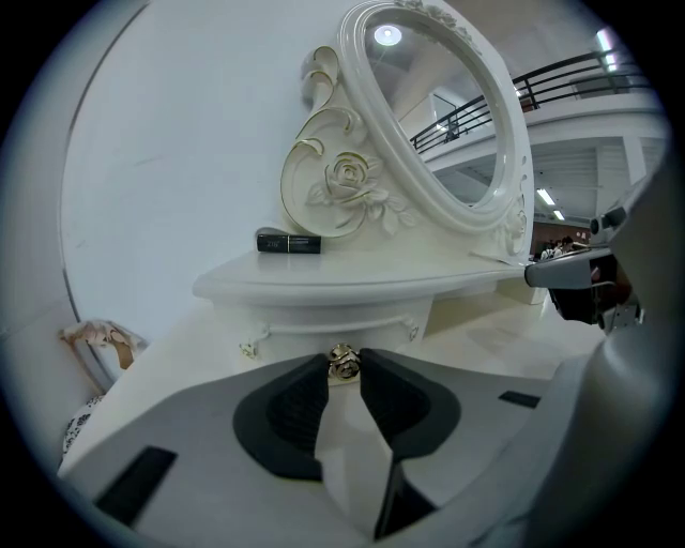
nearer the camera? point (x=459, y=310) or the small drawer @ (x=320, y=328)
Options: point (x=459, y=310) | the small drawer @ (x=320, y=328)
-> the small drawer @ (x=320, y=328)
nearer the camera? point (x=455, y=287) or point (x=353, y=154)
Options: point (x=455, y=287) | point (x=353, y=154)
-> point (x=455, y=287)
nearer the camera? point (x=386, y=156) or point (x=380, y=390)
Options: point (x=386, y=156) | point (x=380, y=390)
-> point (x=380, y=390)
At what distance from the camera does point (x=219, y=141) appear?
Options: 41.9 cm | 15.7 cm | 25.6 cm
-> 15.7 cm
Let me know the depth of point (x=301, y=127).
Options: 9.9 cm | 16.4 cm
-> 16.4 cm
